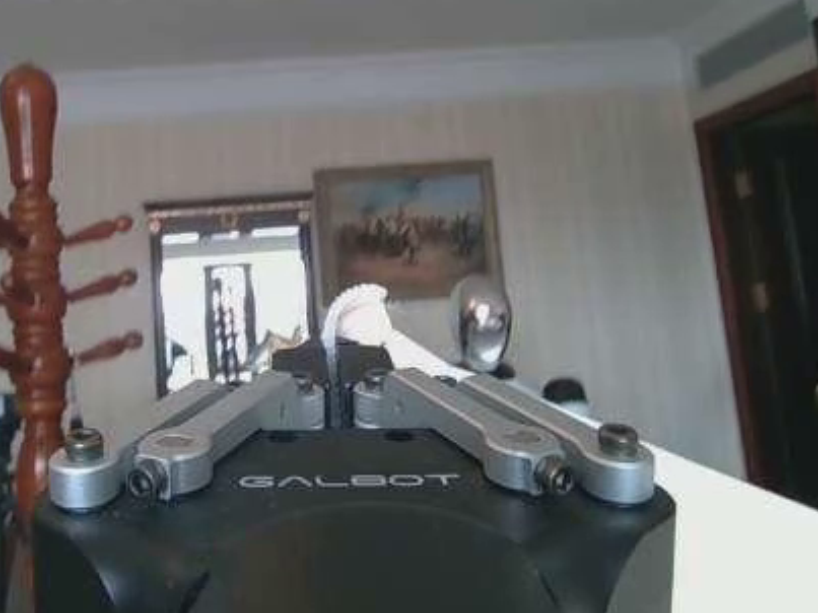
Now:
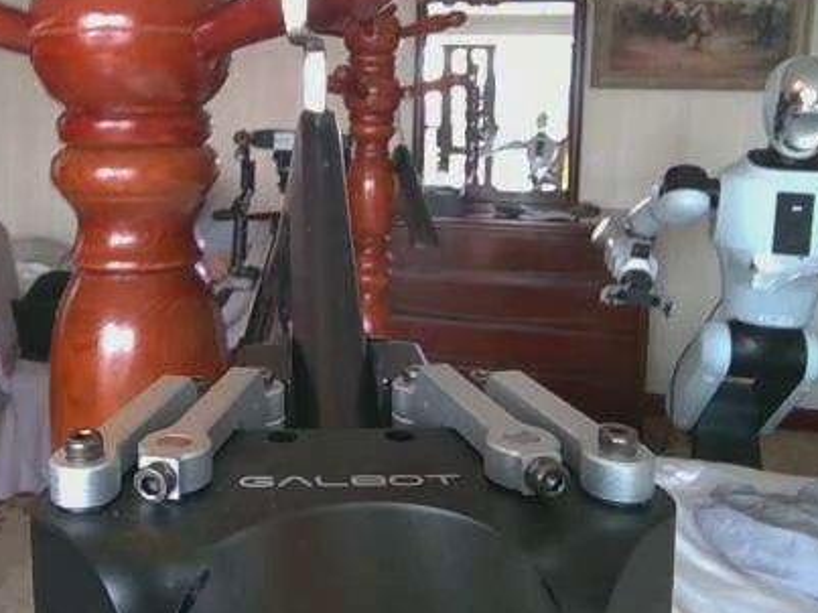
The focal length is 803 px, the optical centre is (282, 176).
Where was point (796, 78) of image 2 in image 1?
[470, 297]
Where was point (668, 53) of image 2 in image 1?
[387, 268]
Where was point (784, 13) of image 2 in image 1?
[477, 227]
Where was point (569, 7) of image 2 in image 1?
[294, 231]
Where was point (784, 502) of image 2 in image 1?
out of view
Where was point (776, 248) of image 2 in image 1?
hidden
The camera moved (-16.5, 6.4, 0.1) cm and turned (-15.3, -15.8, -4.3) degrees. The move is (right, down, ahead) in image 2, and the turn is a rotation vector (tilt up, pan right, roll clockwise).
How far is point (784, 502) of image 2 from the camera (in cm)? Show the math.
Same point in image 1: out of view, so can't triangulate
Depth by eye: about 132.3 cm
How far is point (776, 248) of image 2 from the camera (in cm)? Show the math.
Same point in image 1: hidden, so can't triangulate
Depth by eye: about 177.3 cm
